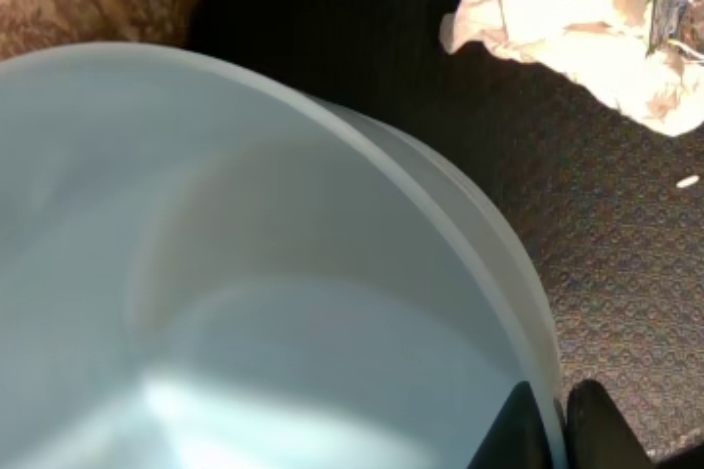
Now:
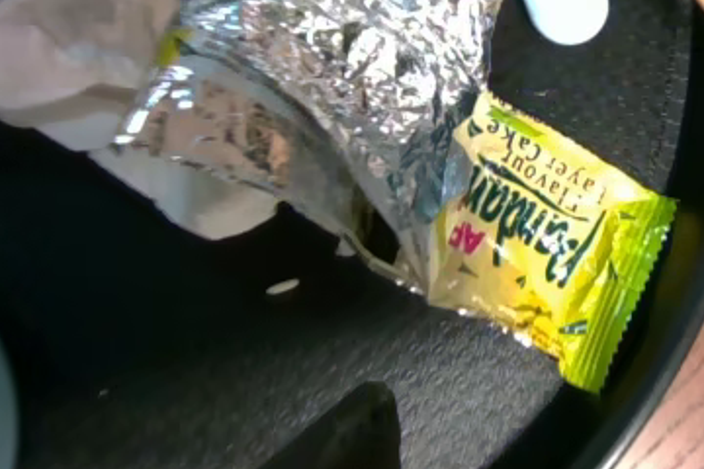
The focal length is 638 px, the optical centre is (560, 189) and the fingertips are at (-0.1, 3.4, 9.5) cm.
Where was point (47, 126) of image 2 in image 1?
[540, 50]
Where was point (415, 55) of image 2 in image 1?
out of view
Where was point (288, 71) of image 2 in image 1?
out of view
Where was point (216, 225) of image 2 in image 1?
[669, 126]
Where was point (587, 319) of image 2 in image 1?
out of view
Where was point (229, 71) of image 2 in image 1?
out of view
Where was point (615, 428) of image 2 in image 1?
out of view
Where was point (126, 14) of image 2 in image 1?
out of view
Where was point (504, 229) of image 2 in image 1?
out of view
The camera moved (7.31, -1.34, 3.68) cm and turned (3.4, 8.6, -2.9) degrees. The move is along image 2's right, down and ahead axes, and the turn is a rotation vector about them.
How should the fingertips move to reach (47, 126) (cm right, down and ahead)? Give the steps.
In image 1: (540, 50)
Lens distortion: small
With the camera's turn undone = (540, 50) rotated by (-3.4, -8.6, 2.9) degrees = (450, 84)
Disparity in x = 450 - 47 = 403 px
Pixels from centre = 450 - 560 = -110 px
Depth = (focal length × move right - pixels from centre × move ahead) / disparity = (638 × 7.31 - (-110) × 3.68) / 403 = (4663.78 - (-404.8)) / 403 = 5068.58 / 403 = 12.6 cm
Right of the camera ≈ -10.3 cm
Down from the camera ≈ -1.3 cm
Offset = (right, down, depth) - fingertips = (-10.3, -1.3, 12.6) - (-0.1, 3.4, 9.5) = (-10.2, -4.7, 3.1) cm
If I closed now, would that point be between the fingertips? no
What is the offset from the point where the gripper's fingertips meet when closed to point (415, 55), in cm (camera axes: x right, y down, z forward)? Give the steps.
In image 1: out of view, so can't triangulate
Depth by eye ≈ 13.3 cm
Right of the camera = (x - centre x) × depth / focal length = (415 - 560) × 13.3 / 638 = -3.0 cm
Down from the camera = (y - centre y) × depth / focal length = (55 - 189) × 13.3 / 638 = -2.8 cm
Offset = (right, down, depth) - fingertips = (-3.0, -2.8, 13.3) - (-0.1, 3.4, 9.5) = (-2.9, -6.2, 3.8) cm
If I closed now, would that point be between the fingertips? no
